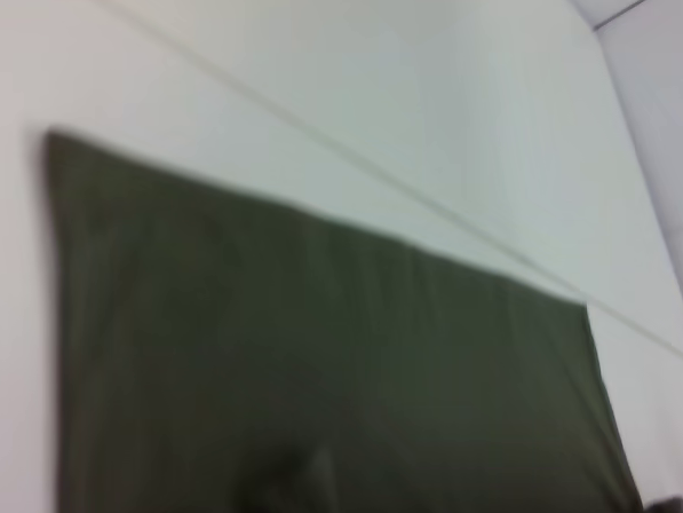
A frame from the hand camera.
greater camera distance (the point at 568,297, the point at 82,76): The point at 568,297.
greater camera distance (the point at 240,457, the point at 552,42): The point at 552,42.
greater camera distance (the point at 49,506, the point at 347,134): The point at 347,134.
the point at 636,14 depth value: 113.1 cm.
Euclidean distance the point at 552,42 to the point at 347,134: 59.1 cm.
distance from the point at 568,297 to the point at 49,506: 51.7 cm.
